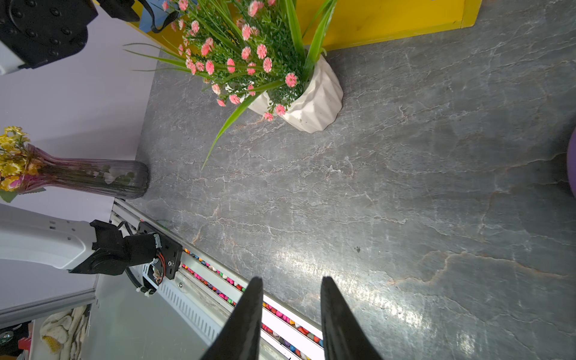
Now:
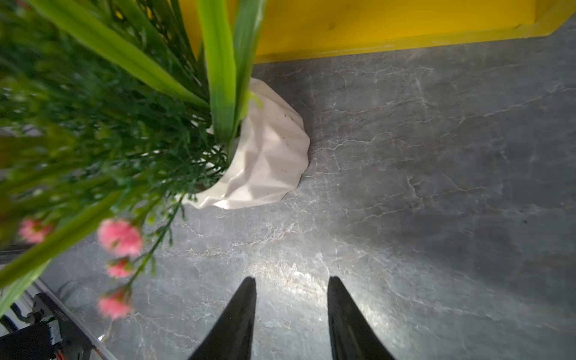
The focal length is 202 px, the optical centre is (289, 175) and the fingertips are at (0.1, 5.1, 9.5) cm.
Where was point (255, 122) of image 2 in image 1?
[320, 67]
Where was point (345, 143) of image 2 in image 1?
[364, 93]
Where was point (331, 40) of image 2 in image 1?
[358, 36]
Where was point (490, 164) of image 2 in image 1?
[443, 93]
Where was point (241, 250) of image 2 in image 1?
[297, 164]
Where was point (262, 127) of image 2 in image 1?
[322, 71]
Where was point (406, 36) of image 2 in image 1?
[399, 31]
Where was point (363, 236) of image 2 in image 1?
[373, 142]
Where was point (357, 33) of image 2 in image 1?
[372, 31]
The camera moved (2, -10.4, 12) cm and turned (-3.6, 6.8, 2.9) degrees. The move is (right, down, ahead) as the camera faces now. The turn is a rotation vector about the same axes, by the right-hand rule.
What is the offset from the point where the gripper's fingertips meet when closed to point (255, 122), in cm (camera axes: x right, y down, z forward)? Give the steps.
Match in image 1: (320, 67)
Lens distortion: small, but non-square pixels can throw off triangulation
Depth ≈ 10.4 cm
Right of the camera ≈ -1.8 cm
Down from the camera ≈ -2.5 cm
Offset = (right, down, depth) - fingertips = (-1.8, -2.5, 10.4) - (0.1, 5.1, 9.5) = (-1.9, -7.6, 0.9) cm
Between the fingers? no
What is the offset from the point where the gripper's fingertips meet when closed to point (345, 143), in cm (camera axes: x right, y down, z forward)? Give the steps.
Match in image 1: (364, 93)
Lens distortion: small, but non-square pixels can throw off triangulation
Depth ≈ 16.0 cm
Right of the camera = (x - centre x) × depth / focal length = (345 - 289) × 16.0 / 202 = 4.4 cm
Down from the camera = (y - centre y) × depth / focal length = (143 - 175) × 16.0 / 202 = -2.5 cm
Offset = (right, down, depth) - fingertips = (4.4, -2.5, 16.0) - (0.1, 5.1, 9.5) = (4.3, -7.6, 6.5) cm
Between the fingers? no
